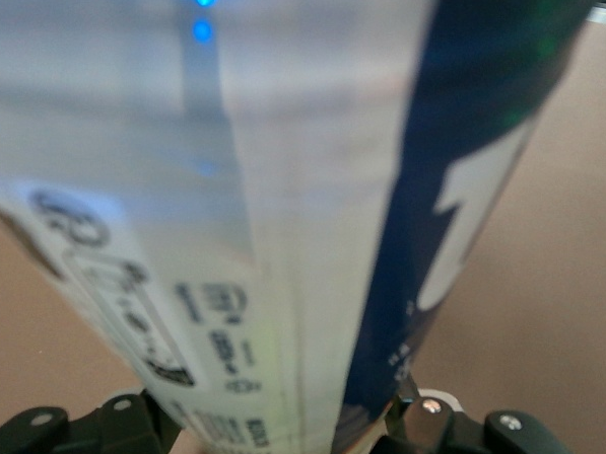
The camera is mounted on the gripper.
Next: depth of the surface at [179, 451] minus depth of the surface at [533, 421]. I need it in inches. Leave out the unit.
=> 3
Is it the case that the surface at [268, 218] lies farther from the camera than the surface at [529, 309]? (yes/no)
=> no
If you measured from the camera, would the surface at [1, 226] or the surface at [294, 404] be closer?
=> surface at [294, 404]
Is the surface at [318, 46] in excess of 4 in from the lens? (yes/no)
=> no
